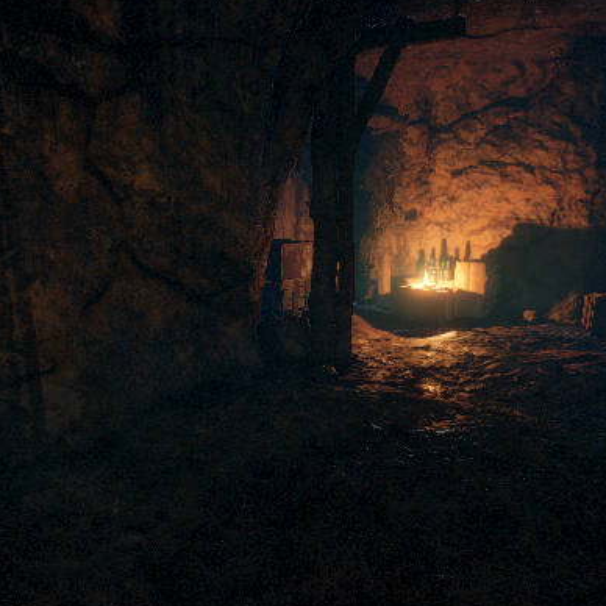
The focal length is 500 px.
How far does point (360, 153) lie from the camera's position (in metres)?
11.3

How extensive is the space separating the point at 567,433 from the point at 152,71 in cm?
536

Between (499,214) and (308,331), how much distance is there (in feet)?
17.5

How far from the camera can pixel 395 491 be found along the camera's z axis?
3866mm

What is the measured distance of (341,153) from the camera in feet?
21.7

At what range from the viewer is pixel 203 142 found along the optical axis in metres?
5.51

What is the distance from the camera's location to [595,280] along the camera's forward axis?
944 centimetres

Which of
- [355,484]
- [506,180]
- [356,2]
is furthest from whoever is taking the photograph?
[506,180]

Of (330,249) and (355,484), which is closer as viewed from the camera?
(355,484)

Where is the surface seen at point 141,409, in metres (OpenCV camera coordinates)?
(-1.72, 1.14, 5.06)

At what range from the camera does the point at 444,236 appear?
1132 cm

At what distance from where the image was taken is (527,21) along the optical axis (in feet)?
23.9

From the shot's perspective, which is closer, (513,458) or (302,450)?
(513,458)

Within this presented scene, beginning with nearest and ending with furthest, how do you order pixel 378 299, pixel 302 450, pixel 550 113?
1. pixel 302 450
2. pixel 550 113
3. pixel 378 299

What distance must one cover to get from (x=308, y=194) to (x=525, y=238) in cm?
509

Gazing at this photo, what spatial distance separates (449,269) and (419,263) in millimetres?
1122

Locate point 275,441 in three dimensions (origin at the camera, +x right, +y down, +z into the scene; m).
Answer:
(-0.27, 1.34, 4.73)

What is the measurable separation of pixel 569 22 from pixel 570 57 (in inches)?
50.9

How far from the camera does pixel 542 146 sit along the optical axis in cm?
965

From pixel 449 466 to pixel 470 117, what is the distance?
799 cm

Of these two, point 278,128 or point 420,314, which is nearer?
point 278,128

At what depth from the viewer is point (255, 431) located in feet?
16.0

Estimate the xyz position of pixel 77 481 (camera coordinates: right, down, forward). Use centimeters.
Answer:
(-181, 144, 372)
